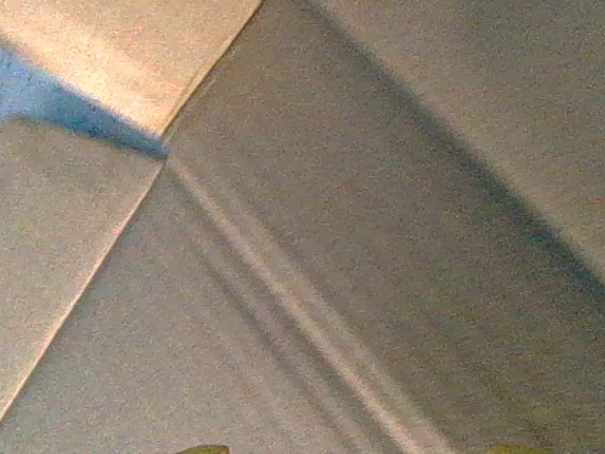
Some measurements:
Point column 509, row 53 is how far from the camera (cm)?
10.3 centimeters
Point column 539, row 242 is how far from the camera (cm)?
10.0 centimeters
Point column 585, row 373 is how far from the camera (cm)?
9.5 centimeters
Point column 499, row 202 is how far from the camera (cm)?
10.3 centimeters
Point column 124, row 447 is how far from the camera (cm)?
15.8 centimeters
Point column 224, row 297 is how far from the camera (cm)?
13.8 centimeters
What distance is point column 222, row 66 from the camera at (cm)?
13.8 centimeters
